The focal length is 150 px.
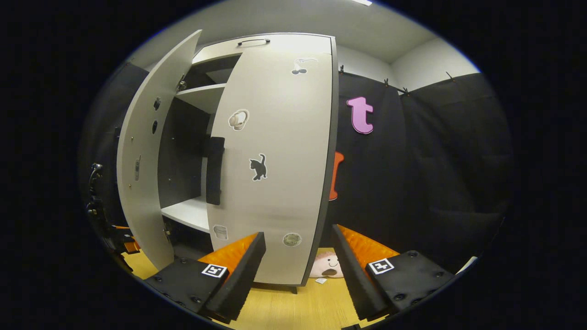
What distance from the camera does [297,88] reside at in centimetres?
29.2

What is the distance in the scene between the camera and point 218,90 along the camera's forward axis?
0.364 m

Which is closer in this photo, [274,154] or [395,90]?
[274,154]

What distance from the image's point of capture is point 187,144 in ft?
1.572

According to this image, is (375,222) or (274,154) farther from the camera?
(375,222)

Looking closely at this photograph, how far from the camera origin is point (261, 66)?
0.925 feet

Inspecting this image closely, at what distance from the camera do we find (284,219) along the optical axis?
29.9cm

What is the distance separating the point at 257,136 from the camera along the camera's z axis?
0.284 m

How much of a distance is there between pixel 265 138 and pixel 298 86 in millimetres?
164

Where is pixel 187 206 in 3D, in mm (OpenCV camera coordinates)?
(-410, 166, 436)

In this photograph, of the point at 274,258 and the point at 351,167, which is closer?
the point at 274,258

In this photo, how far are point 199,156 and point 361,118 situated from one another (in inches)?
38.44

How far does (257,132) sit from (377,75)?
197.9 centimetres

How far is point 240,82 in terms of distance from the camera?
27.7cm

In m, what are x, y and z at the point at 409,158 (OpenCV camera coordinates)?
(0.848, -0.084, 0.824)

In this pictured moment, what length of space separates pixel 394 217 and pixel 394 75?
2.056 metres

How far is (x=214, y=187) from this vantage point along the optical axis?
243 mm

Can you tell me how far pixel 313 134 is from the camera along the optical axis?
30.2cm

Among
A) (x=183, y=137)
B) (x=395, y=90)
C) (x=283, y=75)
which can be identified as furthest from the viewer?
(x=395, y=90)

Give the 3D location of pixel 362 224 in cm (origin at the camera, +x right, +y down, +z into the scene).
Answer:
(46.6, 43.0, 85.1)

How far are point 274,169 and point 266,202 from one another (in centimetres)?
7.9

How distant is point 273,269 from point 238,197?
252 millimetres

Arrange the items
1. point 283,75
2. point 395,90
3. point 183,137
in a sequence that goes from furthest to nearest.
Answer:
point 395,90
point 183,137
point 283,75
